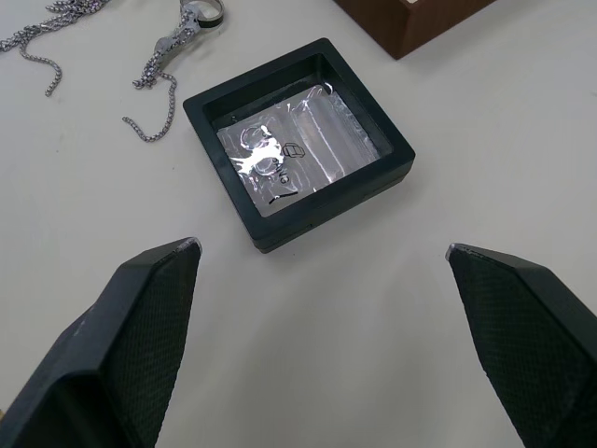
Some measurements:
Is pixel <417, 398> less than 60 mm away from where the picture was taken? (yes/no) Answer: No
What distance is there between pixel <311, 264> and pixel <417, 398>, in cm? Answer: 5.7 cm
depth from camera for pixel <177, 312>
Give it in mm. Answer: 84 mm
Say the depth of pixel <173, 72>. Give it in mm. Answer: 174 mm
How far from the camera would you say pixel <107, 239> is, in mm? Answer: 148 mm
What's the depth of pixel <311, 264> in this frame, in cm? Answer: 14.0 cm
